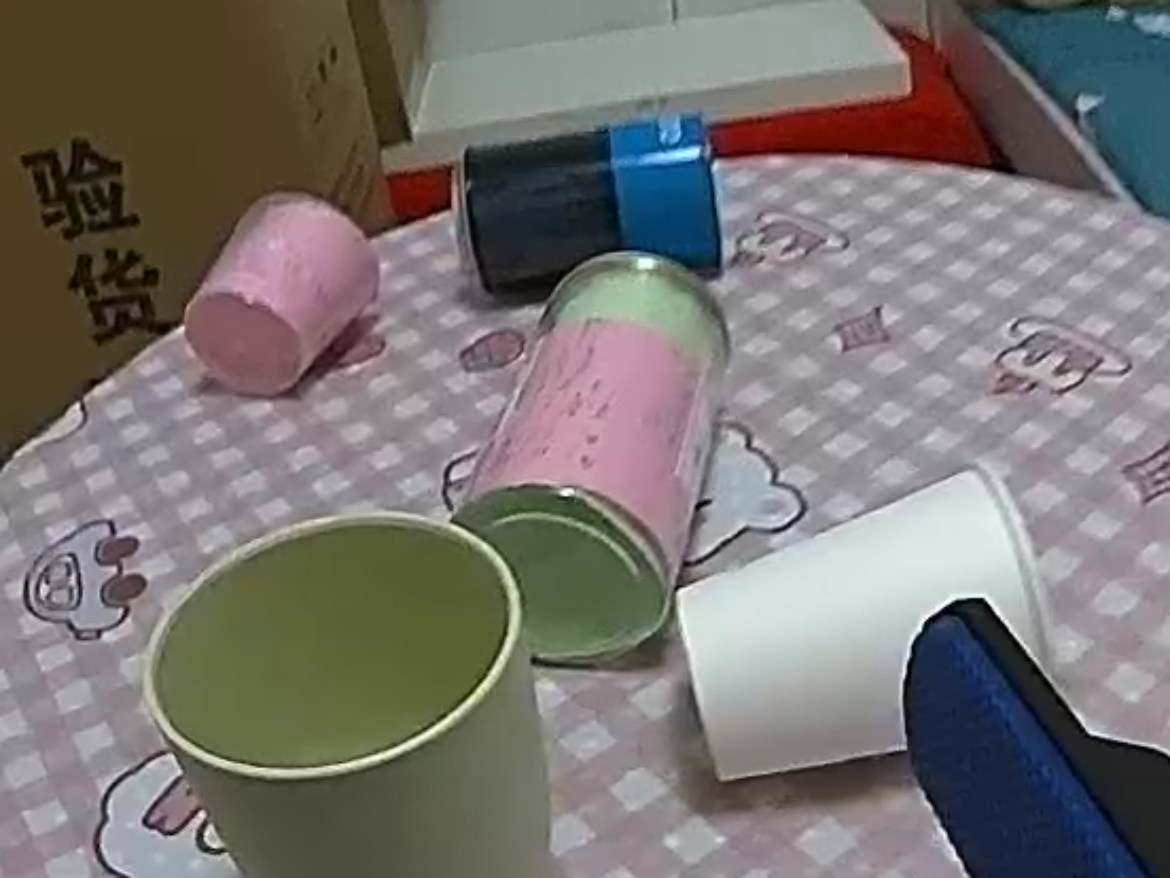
(1) Please estimate the real-world length of the pink cup @ column 295, row 278, taking its longest visible dimension.
Solution: 0.089 m
(2) Give me the width of the pink cup @ column 295, row 278, please.
Solution: 0.060 m
(3) For this photo, is the pale green cup @ column 342, row 690 or the pink cup @ column 295, row 278 closer to the camera?
Solution: the pale green cup
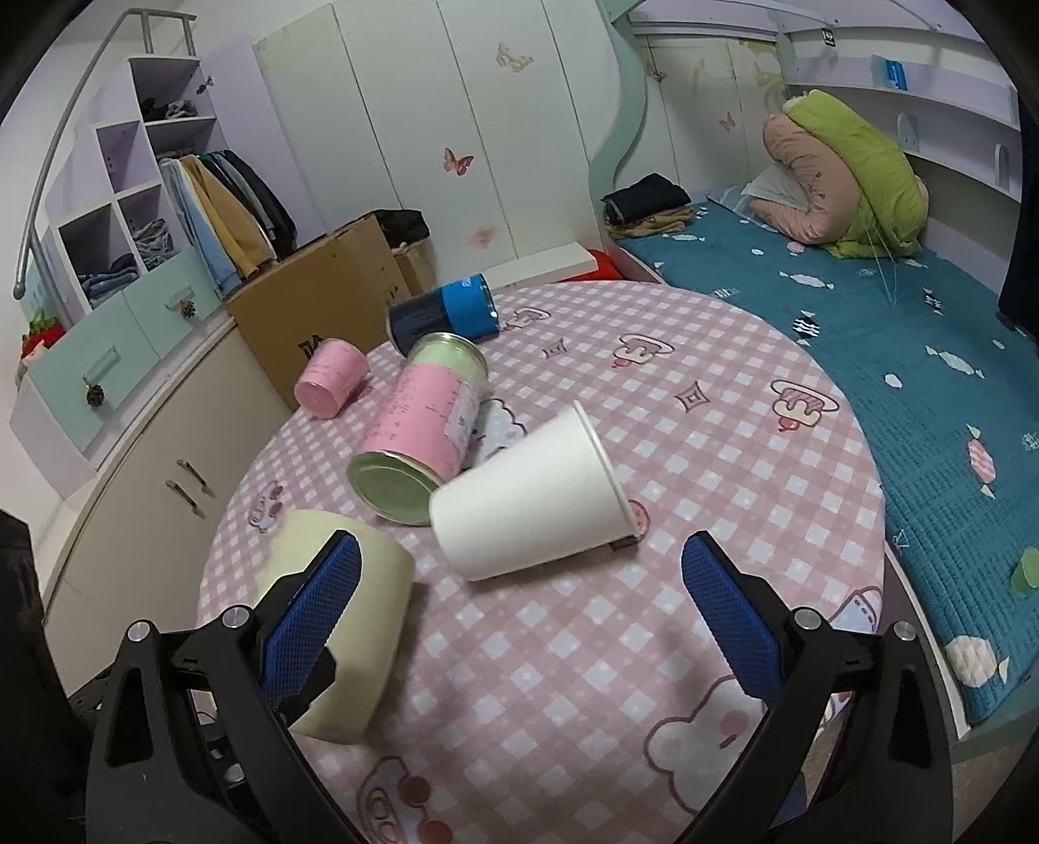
(4) Give me the width of the white paper cup @ column 546, row 499, please.
Solution: 0.055 m
(5) For this photo, is the pink cup @ column 337, row 367 or the white paper cup @ column 546, row 499 closer to the camera?
Solution: the white paper cup
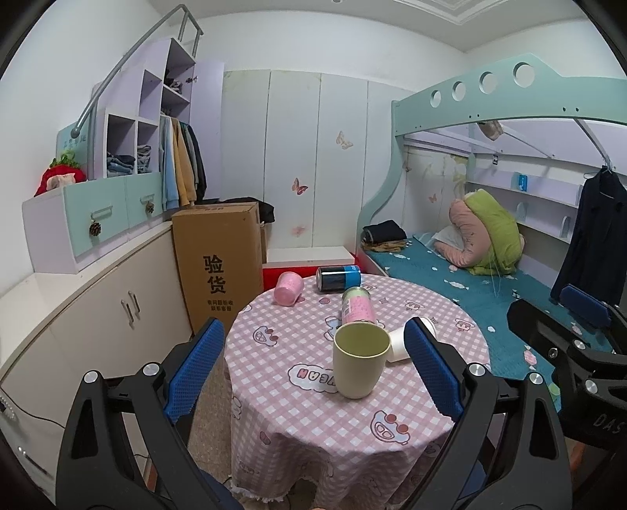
(6) For this photo, is the pink cup @ column 290, row 284 or the cardboard box @ column 216, row 239 closer to the camera?
Solution: the pink cup
